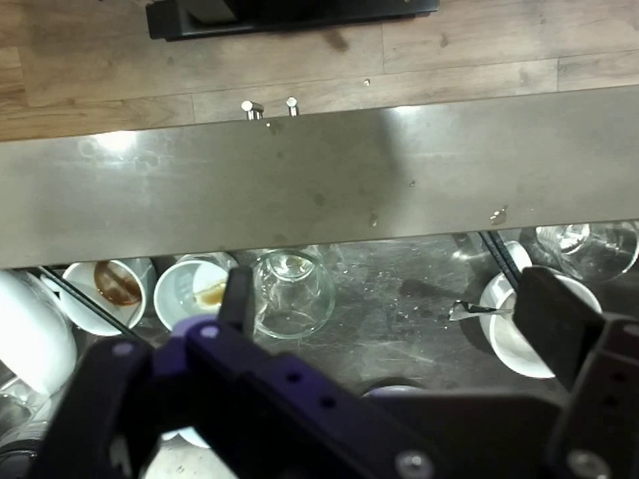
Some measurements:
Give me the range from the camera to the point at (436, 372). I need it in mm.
Around 598 mm.
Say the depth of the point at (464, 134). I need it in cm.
Around 34.4 cm.
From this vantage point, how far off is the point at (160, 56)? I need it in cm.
Around 120.2 cm.
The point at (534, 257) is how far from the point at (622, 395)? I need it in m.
Around 0.498 m.
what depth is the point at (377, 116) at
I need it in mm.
Around 342 mm.
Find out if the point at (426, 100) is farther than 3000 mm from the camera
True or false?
False.
